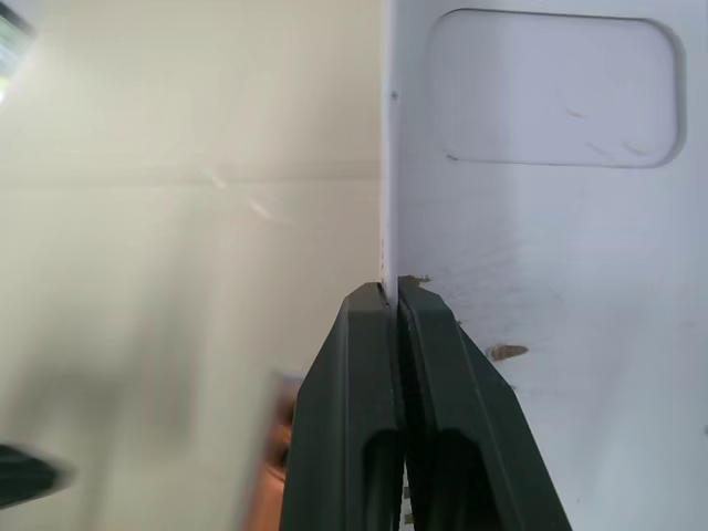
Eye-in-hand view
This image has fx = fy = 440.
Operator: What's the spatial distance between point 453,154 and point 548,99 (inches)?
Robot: 1.3 inches
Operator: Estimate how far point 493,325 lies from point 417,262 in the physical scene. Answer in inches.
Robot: 1.0 inches
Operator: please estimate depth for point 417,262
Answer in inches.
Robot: 4.5 inches
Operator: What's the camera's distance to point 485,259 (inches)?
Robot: 4.6 inches
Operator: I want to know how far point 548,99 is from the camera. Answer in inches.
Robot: 5.0 inches
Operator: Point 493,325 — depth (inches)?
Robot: 4.5 inches
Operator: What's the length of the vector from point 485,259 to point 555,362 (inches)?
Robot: 1.3 inches
